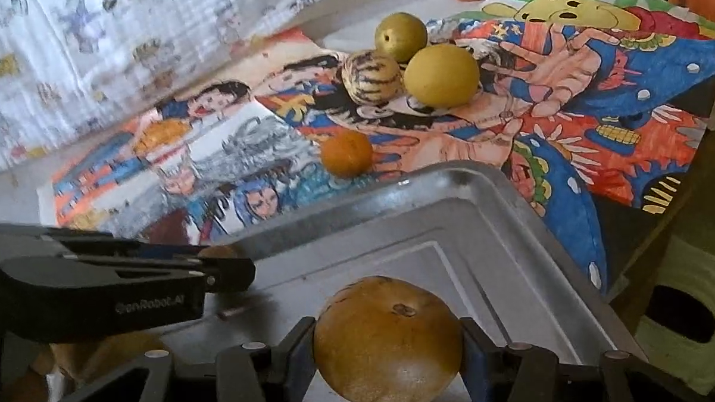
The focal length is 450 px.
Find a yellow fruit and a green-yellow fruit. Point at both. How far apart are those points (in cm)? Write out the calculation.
Yellow fruit: pixel (440, 77), depth: about 34.1 cm
Green-yellow fruit: pixel (400, 34), depth: about 42.4 cm
Gap across the image: about 8.0 cm
Depth gap = 42.4 - 34.1 = 8.3 cm
Distance = sqrt(gap across the image^2 + depth gap^2) = sqrt(8.0^2 + 8.3^2) = 11.5 cm
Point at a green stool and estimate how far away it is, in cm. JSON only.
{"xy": [695, 327], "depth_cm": 60.4}
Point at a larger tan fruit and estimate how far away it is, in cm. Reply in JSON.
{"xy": [387, 343], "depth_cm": 11.7}
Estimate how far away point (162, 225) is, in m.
0.312
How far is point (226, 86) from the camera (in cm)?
51.0
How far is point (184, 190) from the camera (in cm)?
35.1
